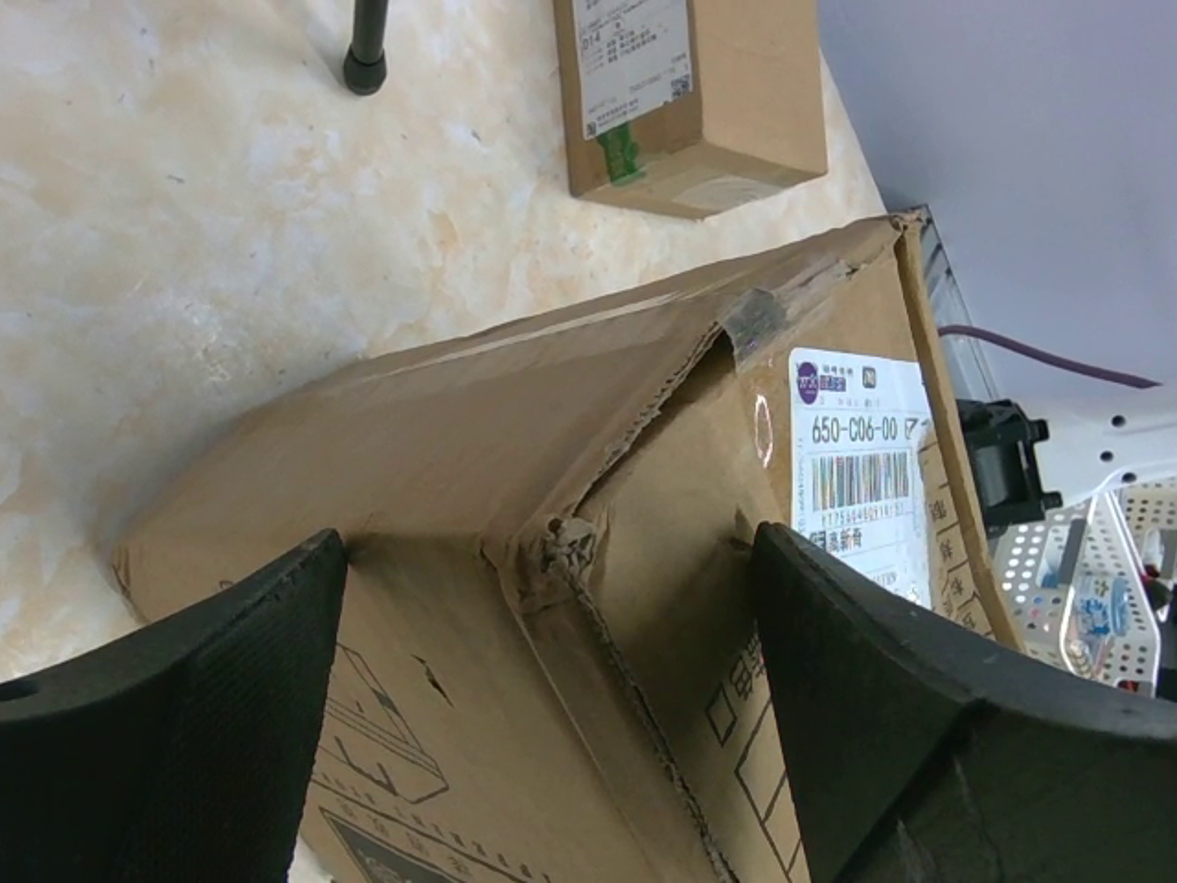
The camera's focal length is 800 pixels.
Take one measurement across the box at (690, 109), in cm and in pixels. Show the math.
True span: about 14.7 cm
Edges: (563, 109), (822, 109)
Apparent span = 822 - 563 = 259 px
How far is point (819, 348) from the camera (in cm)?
16.4
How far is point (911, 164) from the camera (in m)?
0.73
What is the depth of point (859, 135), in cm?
73.7
